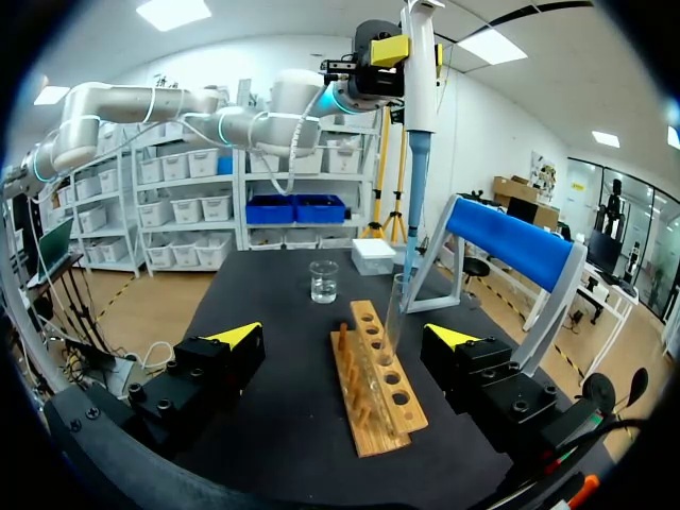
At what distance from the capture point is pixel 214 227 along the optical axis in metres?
1.78

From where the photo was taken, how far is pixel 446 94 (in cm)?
215.7

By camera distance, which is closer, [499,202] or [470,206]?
[470,206]

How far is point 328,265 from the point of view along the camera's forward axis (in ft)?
1.72

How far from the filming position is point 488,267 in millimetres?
1692

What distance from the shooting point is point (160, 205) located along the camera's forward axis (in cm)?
156.4

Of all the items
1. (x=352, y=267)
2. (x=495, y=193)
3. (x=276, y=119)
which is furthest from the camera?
(x=495, y=193)

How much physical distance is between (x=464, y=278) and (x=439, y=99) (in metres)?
2.19

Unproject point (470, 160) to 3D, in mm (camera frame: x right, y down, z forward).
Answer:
(1727, -1213, 2572)

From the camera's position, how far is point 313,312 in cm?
47.2

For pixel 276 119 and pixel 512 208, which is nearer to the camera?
pixel 276 119

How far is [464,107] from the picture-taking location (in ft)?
7.43

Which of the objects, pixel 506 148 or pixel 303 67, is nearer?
pixel 303 67

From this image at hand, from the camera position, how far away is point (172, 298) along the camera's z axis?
150.9cm

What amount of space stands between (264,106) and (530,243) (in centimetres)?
243.0

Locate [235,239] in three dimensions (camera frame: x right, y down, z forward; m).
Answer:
(-1.111, -0.096, 2.088)

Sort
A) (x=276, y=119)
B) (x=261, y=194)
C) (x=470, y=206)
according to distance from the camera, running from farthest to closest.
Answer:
(x=261, y=194)
(x=470, y=206)
(x=276, y=119)

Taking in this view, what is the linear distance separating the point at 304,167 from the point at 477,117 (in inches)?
101.61

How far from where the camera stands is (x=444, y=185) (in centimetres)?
263.5

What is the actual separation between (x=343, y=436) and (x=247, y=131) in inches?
21.90

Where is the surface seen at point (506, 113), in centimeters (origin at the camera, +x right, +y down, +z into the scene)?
(257.2, -216.4, 237.1)

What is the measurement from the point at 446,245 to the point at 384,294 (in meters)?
2.28

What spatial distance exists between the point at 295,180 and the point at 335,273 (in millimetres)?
2016
